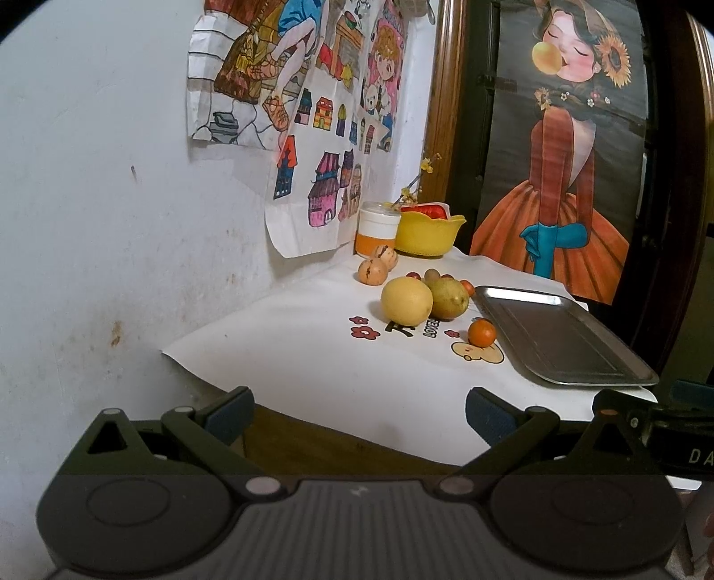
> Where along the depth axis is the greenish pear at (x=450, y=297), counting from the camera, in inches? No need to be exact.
15
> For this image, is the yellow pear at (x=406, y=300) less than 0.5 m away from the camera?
yes
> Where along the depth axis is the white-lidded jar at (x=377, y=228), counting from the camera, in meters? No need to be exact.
0.63
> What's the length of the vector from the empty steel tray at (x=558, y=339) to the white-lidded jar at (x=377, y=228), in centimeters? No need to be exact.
39
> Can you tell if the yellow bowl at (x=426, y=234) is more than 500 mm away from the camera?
yes
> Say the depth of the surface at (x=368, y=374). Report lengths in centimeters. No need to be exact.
27
